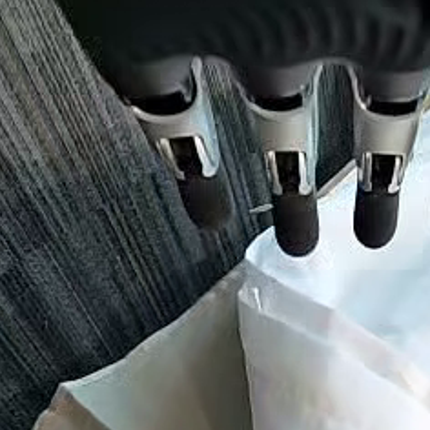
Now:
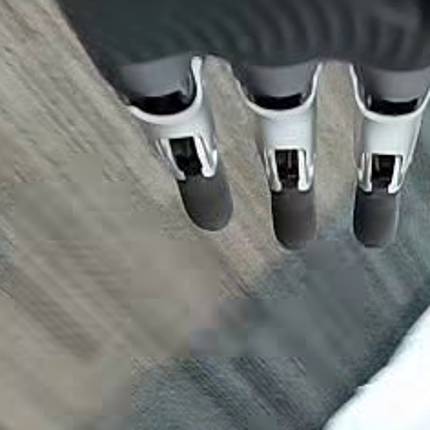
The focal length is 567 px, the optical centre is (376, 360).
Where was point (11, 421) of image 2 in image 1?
out of view
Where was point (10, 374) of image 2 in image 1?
out of view
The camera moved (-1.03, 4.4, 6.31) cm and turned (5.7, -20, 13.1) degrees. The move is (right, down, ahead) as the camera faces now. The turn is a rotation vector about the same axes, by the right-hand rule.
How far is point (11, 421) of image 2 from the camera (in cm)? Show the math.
Same point in image 1: out of view, so can't triangulate
Depth by eye ≈ 55.0 cm
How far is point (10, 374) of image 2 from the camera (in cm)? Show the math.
Same point in image 1: out of view, so can't triangulate
Depth by eye ≈ 54.3 cm
